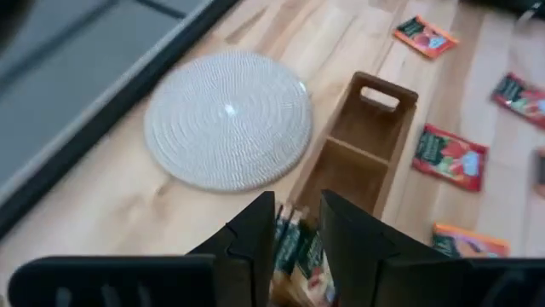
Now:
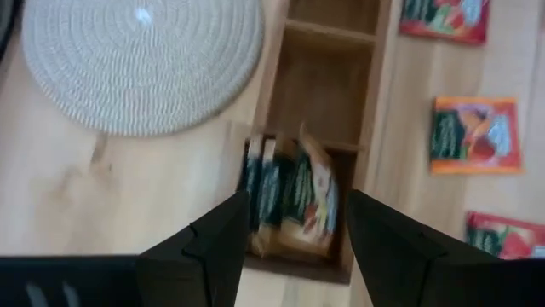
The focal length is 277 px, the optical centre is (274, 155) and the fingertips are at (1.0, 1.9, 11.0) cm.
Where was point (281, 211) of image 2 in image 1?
[295, 261]
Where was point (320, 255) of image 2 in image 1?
out of view
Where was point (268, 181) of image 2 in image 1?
[289, 239]
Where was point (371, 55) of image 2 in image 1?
[385, 174]
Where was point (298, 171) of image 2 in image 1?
[313, 238]
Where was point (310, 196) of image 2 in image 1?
[319, 259]
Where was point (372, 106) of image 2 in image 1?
[380, 210]
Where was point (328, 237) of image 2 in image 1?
[327, 304]
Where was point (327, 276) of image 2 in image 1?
out of view
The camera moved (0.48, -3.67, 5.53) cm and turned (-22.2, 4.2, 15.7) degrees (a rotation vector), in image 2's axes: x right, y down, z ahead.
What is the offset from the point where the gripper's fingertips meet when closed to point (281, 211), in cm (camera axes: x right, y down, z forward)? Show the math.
Same point in image 1: (295, 261)
Lens distortion: small
Corrected for the turn = (295, 261) rotated by (22.2, -4.2, -15.7) degrees = (286, 144)
Parallax in y = 144 - 211 = -67 px
Pixels from centre = 144 - 155 = -11 px
Depth = (focal length * move down - pixels from centre * move ahead) / parallax = (277 * (-3.67) - (-11) * 5.53) / (-67) = (-1016.59 - (-60.83)) / (-67) = -955.76 / (-67) = 14.3 cm
Right of the camera = (x - centre x) * depth / focal length = (281 - 274) * 14.3 / 277 = 0.4 cm
Down from the camera = (y - centre y) * depth / focal length = (211 - 155) * 14.3 / 277 = 2.9 cm
From the fingertips = (right, down, depth) - fingertips = (0.4, 2.9, 14.3) - (1.0, 1.9, 11.0) = (-0.6, 1.0, 3.3) cm
Between the fingers? no
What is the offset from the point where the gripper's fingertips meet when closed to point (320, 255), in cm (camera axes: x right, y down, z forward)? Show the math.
Same point in image 1: out of view, so can't triangulate
Estimated depth: about 16.1 cm
Right of the camera = (x - centre x) * depth / focal length = (320 - 274) * 16.1 / 277 = 2.7 cm
Down from the camera = (y - centre y) * depth / focal length = (255 - 155) * 16.1 / 277 = 5.8 cm
From the fingertips = (right, down, depth) - fingertips = (2.7, 5.8, 16.1) - (1.0, 1.9, 11.0) = (1.7, 3.9, 5.1) cm
Between the fingers? no
